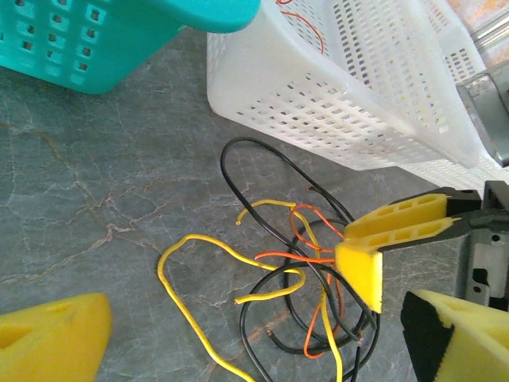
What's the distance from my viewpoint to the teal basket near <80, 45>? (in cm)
12.9
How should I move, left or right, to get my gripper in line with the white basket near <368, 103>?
right
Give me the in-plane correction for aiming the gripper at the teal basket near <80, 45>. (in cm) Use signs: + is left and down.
[7.3, -7.0]
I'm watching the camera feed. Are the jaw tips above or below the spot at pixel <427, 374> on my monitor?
above
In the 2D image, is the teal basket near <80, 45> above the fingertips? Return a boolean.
true
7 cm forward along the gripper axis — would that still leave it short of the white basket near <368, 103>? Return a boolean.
true
